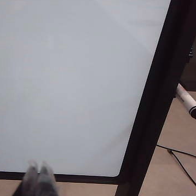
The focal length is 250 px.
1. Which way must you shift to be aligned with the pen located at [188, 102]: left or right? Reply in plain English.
Relative to the end effector, the pen located at [188, 102] falls on the right.
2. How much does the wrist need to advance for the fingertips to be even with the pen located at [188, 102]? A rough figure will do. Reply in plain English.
Looking down the gripper's axis, the fingertips are behind the pen located at [188, 102] by 19 cm.
